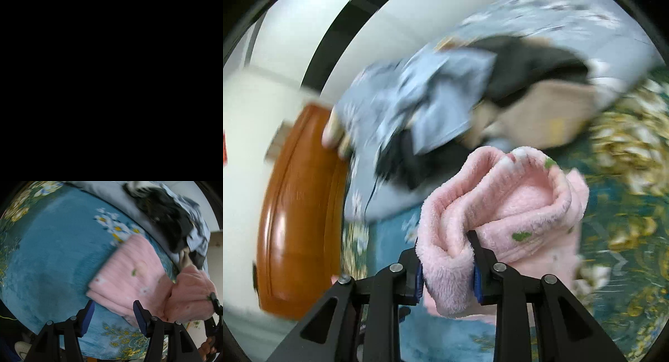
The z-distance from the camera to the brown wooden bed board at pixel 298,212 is six hundred forty-seven millimetres.
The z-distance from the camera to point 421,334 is three hundred sixty-nine millimetres.
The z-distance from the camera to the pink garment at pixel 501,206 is one hundred twenty-four millimetres.
